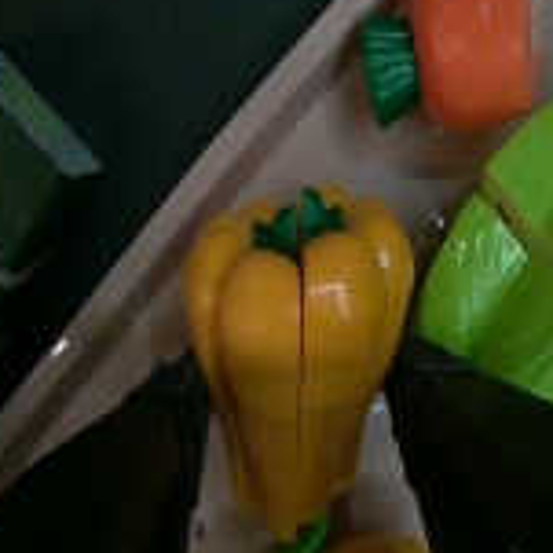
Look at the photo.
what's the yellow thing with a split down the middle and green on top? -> a toy bell pepper
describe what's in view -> A gripper's dark jaws are around a yellow toy bell pepper in a pale tray, with other orange and green toy produce nearby.
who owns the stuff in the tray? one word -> Unknown
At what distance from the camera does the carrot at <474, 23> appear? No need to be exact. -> ~0.12 m
